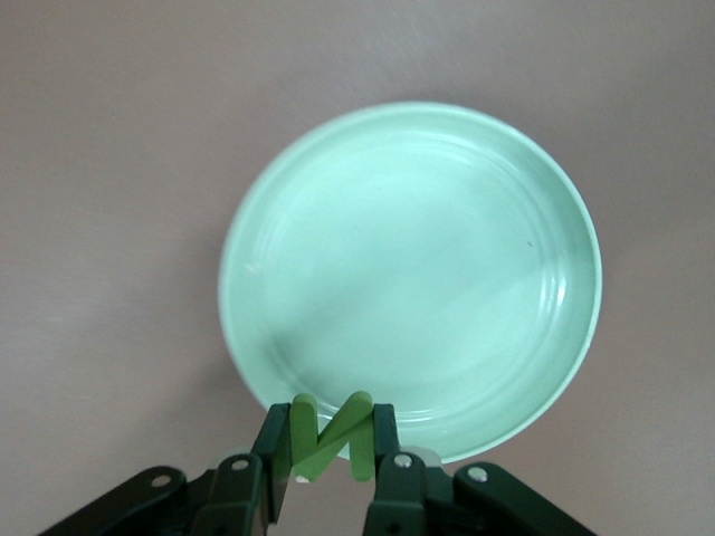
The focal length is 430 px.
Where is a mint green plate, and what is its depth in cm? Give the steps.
Position in the image: (410, 262)
Edges: (235, 217), (594, 327)
Size in the image = √((594 - 235)² + (327 - 217)²) = 375 px
Physical size ≈ 19.5 cm
Distance from the camera = focal length × physical size / size in the image = 430 × 19.5 / 375 = 22.4 cm
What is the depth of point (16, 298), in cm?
24.9
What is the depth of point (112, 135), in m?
0.228
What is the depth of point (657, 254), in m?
0.247
